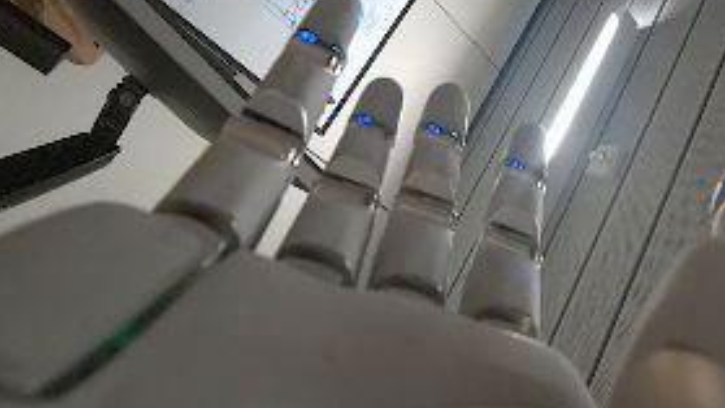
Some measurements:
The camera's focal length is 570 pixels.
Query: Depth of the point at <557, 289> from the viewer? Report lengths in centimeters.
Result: Looks like 187.0 centimeters.
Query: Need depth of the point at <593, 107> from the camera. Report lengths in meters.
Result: The camera is 2.121 meters from the point at <593, 107>.
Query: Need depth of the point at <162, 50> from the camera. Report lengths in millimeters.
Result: The camera is 612 millimeters from the point at <162, 50>.
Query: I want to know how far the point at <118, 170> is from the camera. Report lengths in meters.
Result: The depth is 2.282 meters.
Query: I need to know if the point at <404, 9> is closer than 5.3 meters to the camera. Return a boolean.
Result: True
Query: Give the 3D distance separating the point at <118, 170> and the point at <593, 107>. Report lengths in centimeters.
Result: It comes to 172.6 centimeters.
